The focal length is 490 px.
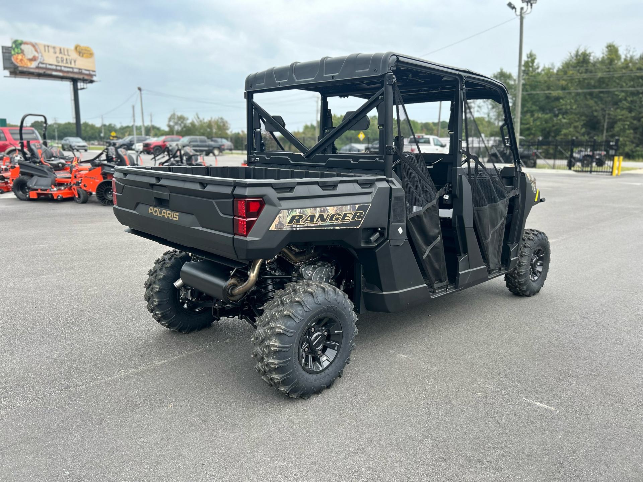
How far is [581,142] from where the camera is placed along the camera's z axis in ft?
116

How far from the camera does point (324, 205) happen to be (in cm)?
335

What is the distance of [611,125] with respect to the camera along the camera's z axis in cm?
4853

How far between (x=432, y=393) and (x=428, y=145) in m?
3.49

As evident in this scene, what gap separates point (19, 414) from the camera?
3158 millimetres

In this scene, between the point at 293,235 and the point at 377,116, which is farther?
the point at 377,116

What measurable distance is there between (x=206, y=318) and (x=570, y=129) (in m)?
54.6

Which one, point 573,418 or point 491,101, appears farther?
point 491,101

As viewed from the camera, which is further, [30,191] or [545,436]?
[30,191]

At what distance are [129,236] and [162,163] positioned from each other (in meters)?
4.21

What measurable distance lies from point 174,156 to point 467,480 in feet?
46.7

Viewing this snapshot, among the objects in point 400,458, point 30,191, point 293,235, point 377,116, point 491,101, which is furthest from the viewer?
point 30,191

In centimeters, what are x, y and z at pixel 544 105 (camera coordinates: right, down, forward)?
(2485, -1509, 5509)

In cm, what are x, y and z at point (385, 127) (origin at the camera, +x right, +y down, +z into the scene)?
(48, -86, 375)

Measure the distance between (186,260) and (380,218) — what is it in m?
1.83

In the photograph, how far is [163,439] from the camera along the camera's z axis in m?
2.90

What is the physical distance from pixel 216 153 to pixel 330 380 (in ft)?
140

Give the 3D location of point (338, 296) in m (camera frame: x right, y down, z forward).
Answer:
(0.12, 0.40, 3.52)

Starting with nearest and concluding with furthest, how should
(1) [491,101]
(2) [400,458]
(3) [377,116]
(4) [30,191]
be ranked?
(2) [400,458] < (3) [377,116] < (1) [491,101] < (4) [30,191]

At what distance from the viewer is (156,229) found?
3.77 meters

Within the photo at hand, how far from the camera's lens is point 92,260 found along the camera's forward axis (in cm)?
714

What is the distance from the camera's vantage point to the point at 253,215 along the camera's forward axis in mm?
3045

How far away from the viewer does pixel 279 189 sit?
3146 millimetres
